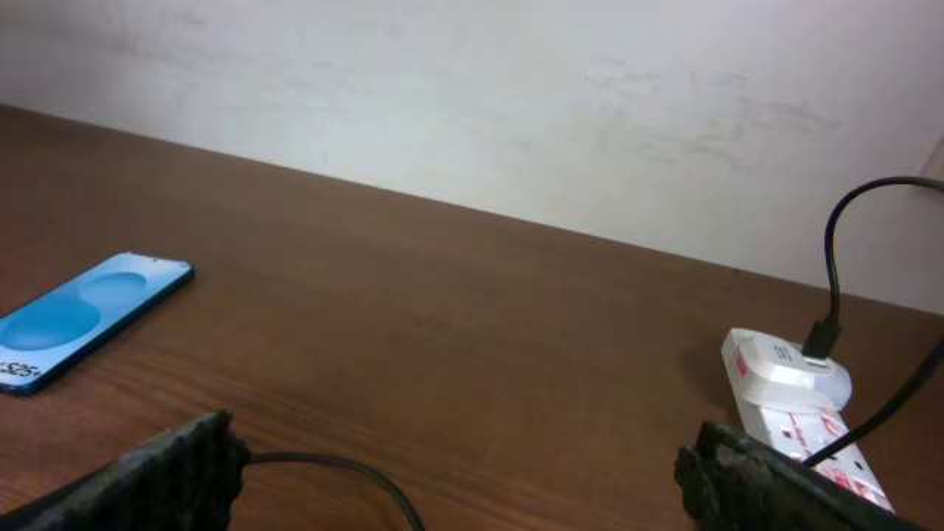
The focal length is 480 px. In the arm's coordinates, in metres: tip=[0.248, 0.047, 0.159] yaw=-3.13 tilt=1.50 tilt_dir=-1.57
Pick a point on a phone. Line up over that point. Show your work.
Phone: pixel (61, 326)
Where the gripper would land: below the picture
Error right in the picture ≈ -0.269 m
Error up in the picture ≈ 0.203 m
Picture right, in the arm's axes = (cos(yaw), sin(yaw)) = (cos(-3.13), sin(-3.13)) = (-1.000, -0.012)
Picture up, in the arm's axes = (-sin(yaw), cos(yaw)) = (0.012, -1.000)
Move = error right · picture right + error up · picture up = -0.269 · (-1.000, -0.012) + 0.203 · (0.012, -1.000) = (0.271, -0.200) m
Goal = tip + move = (0.248, 0.047) + (0.271, -0.200) = (0.519, -0.153) m
Length of the move = √(0.271² + (-0.200)²) = 0.337 m
Lined up already (within 0.02 m)? 0.337 ≥ 0.02, so no
